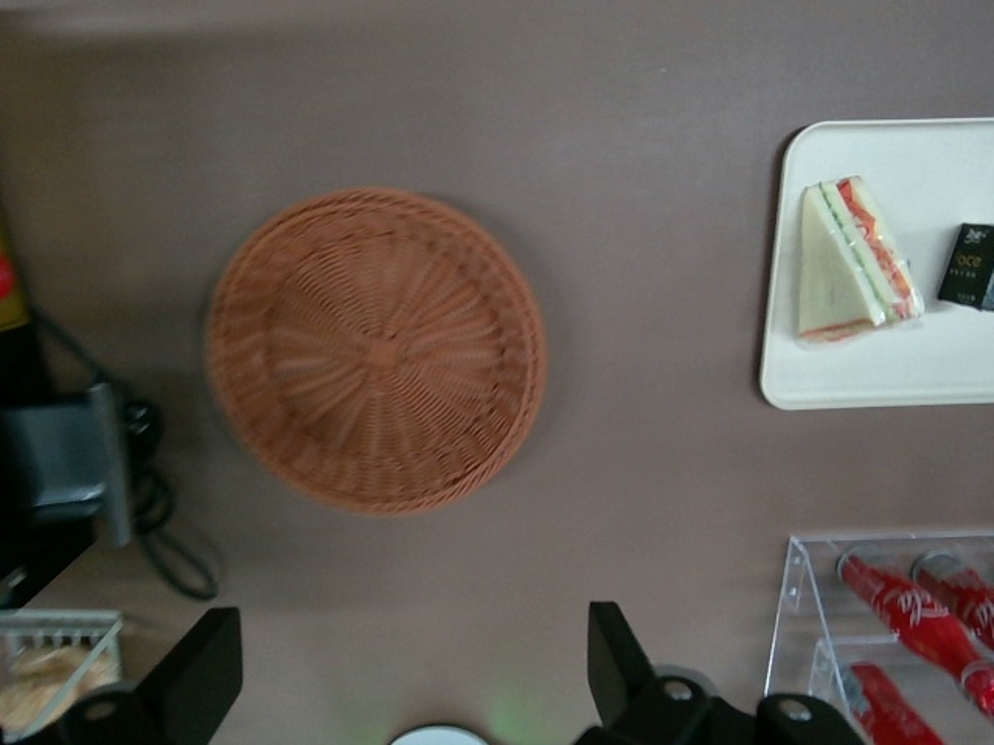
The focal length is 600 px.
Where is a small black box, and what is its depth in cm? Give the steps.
Position in the image: (966, 267)
Endpoints: (966, 224), (966, 304)
Size in the image = 304 - 224 = 80 px
Actual size ~ 7.5 cm
Distance from the camera = focal length * actual size / size in the image = 600 * 7.5 / 80 = 56.2 cm
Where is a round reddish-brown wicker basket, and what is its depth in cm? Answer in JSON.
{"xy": [378, 348], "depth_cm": 56.2}
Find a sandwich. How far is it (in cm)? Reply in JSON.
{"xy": [854, 261], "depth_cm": 49.8}
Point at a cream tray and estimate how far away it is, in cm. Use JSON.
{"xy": [932, 363], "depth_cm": 59.6}
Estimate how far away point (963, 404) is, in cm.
61.0
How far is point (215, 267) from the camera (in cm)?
54.7
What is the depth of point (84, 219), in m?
0.531
